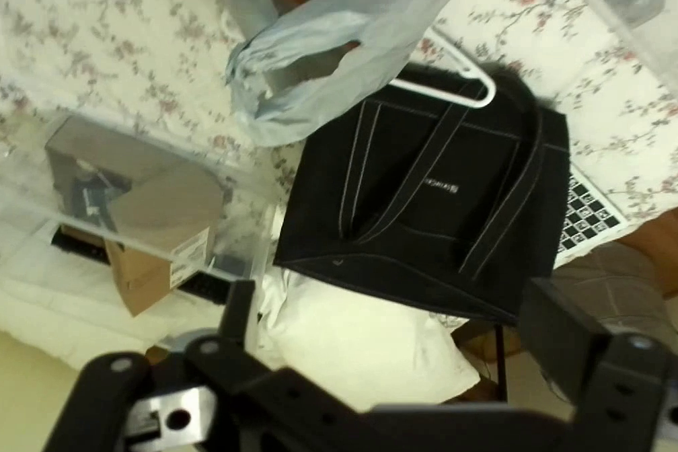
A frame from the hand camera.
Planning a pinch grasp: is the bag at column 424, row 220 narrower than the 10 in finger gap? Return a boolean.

False

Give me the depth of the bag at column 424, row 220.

Close to 81.6 cm.

